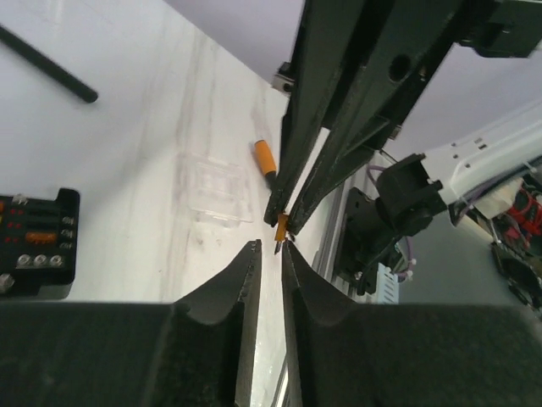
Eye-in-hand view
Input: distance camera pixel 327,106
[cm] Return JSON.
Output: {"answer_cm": 14.1}
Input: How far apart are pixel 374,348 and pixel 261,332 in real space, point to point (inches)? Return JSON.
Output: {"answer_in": 12.8}
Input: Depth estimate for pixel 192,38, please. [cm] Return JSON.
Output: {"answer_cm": 60.0}
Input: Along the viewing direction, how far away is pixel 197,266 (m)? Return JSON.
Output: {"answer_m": 0.346}
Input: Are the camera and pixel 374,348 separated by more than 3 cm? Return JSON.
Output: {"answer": true}
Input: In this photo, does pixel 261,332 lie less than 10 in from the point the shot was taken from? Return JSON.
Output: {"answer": false}
